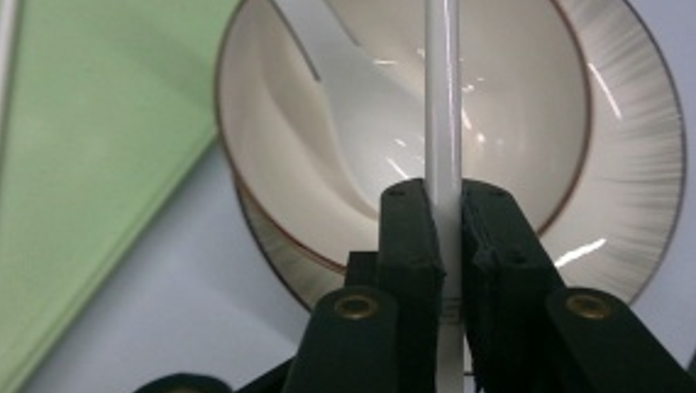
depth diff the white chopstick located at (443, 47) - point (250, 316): -124 mm
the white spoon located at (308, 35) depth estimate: 169 mm
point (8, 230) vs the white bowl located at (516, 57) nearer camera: the white bowl located at (516, 57)
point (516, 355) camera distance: 74 mm
